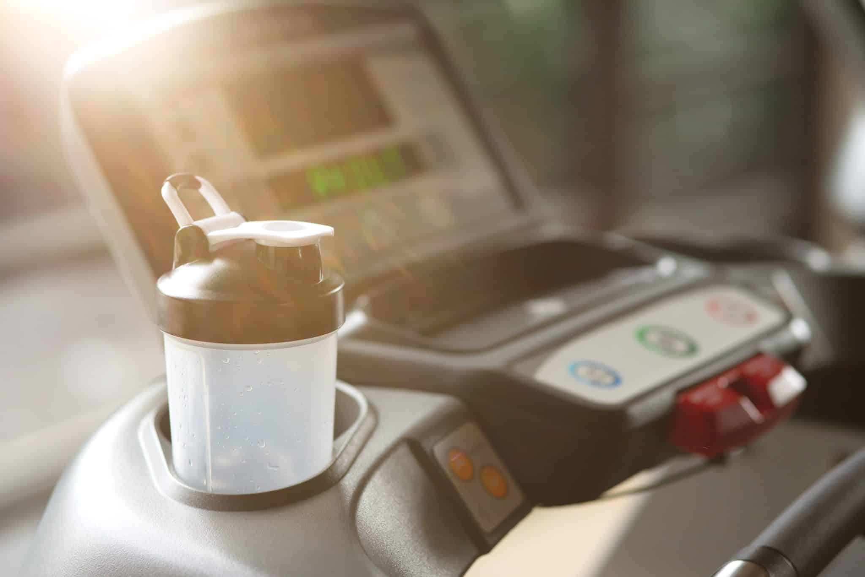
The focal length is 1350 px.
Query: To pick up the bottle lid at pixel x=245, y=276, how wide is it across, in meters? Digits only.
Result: 0.096
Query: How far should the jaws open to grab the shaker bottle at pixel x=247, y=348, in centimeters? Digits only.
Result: 9.2
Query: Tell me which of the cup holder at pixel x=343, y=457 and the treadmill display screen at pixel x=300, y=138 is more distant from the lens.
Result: treadmill display screen
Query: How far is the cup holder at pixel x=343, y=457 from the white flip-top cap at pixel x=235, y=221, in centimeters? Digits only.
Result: 15.4
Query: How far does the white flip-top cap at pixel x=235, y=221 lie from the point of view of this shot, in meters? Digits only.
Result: 0.765
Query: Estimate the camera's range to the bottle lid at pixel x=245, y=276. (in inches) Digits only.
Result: 28.2
